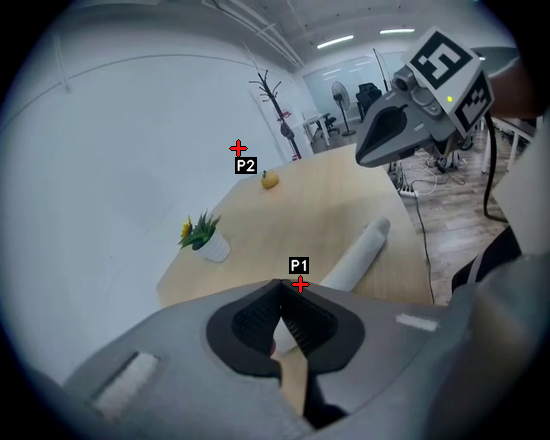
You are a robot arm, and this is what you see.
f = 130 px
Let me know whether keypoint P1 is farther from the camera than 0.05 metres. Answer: Yes.
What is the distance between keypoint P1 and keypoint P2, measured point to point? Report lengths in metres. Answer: 1.347 metres.
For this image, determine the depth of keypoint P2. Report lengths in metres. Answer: 1.160 metres.
